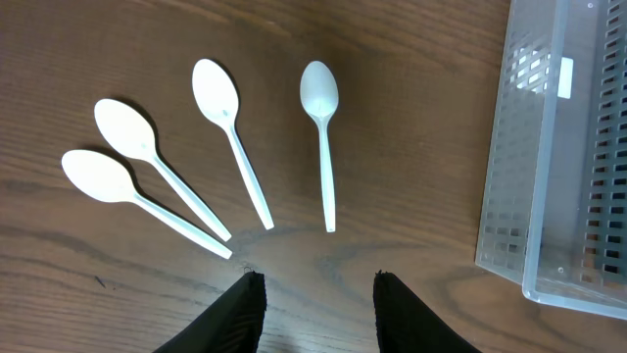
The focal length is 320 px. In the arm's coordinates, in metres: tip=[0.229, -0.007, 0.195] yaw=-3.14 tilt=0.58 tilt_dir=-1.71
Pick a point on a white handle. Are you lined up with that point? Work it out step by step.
White handle: at (181, 226)
Spot straight below the gripper: (293, 237)
Gap right in the image ~ -0.103 m
Gap up in the image ~ 0.010 m
Image right, in the arm's axes = (cos(yaw), sin(yaw)) = (cos(-3.14), sin(-3.14)) = (-1.000, -0.002)
Image up, in the arm's axes = (-sin(yaw), cos(yaw)) = (0.002, -1.000)
Move = gap right * image right + gap up * image up = -0.103 * (-1.000, -0.002) + 0.010 * (0.002, -1.000) = (0.103, -0.010) m
New position = tip + move = (0.229, -0.007) + (0.103, -0.010) = (0.332, -0.017) m
Length of the move = sqrt(0.103**2 + (-0.010)**2) = 0.103 m
Lined up (within 0.02 m)? 0.103 >= 0.02, so no
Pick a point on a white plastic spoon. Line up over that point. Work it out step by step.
White plastic spoon: at (124, 127)
Spot straight below the gripper: (293, 237)
Gap right in the image ~ -0.157 m
Gap up in the image ~ 0.099 m
Image right, in the arm's axes = (cos(yaw), sin(yaw)) = (cos(-3.14), sin(-3.14)) = (-1.000, -0.002)
Image up, in the arm's axes = (-sin(yaw), cos(yaw)) = (0.002, -1.000)
Move = gap right * image right + gap up * image up = -0.157 * (-1.000, -0.002) + 0.099 * (0.002, -1.000) = (0.157, -0.099) m
New position = tip + move = (0.229, -0.007) + (0.157, -0.099) = (0.386, -0.106) m
Length of the move = sqrt(0.157**2 + (-0.099)**2) = 0.186 m
Already lined up (within 0.02 m)? 0.186 >= 0.02, so no
